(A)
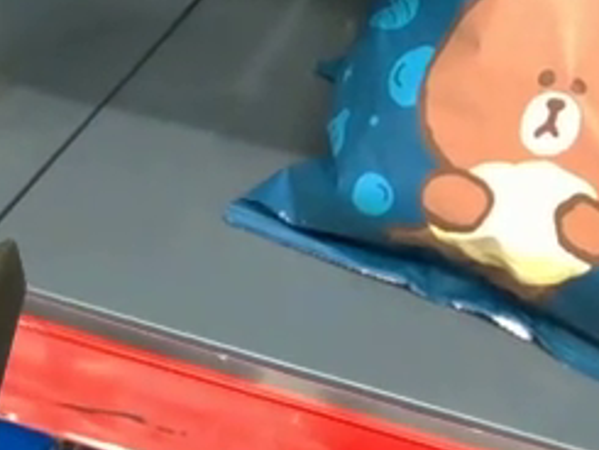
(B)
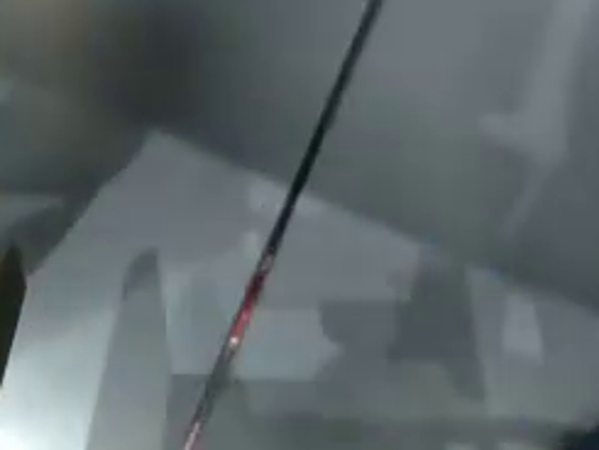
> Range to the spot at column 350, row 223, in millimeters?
About 224 mm.
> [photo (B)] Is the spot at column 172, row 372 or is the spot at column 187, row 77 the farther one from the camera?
The spot at column 187, row 77 sits farther back.
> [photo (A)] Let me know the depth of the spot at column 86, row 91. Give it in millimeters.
The camera is 353 mm from the spot at column 86, row 91.
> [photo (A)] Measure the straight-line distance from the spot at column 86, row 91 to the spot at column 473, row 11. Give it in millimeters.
The distance is about 186 mm.
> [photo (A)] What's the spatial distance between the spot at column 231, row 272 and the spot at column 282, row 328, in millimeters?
roughly 30 mm
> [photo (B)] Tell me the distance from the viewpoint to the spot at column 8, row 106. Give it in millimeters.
It's about 222 mm away.
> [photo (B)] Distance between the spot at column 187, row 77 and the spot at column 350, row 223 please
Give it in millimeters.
approx 63 mm
